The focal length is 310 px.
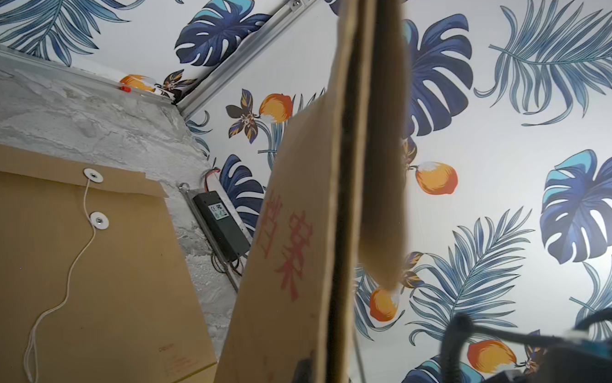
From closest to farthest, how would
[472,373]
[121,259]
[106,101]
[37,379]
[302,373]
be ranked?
[302,373], [37,379], [121,259], [106,101], [472,373]

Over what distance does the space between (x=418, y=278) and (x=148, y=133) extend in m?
0.645

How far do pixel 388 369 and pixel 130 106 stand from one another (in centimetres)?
78.7

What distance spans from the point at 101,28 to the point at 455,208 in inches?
29.18

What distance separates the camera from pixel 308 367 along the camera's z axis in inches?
3.31

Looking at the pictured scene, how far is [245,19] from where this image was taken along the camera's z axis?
721mm

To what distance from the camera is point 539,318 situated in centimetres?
61.9

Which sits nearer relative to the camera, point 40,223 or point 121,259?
point 40,223

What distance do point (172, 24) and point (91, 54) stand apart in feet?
0.493

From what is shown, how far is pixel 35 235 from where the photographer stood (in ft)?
1.122

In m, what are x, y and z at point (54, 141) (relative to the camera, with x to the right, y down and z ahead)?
(-0.336, -0.062, 0.435)

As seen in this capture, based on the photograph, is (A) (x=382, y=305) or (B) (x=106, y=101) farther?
(A) (x=382, y=305)

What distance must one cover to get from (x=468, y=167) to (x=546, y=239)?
209 mm

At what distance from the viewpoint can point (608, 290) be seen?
1.899ft

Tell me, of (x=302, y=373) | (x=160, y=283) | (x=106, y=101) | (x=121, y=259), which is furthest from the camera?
(x=106, y=101)

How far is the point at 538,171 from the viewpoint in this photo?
61.3 centimetres

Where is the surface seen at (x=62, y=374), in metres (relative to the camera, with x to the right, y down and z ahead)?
(-0.225, 0.161, 0.293)

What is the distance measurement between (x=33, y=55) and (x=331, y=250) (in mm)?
618

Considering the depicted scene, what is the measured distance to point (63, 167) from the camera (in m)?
0.411

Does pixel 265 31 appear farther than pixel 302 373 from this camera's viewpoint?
Yes

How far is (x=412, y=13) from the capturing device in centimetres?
68.2

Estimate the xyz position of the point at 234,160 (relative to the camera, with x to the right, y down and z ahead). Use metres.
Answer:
(-0.185, -0.075, 0.827)

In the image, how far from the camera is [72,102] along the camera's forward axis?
1.643ft
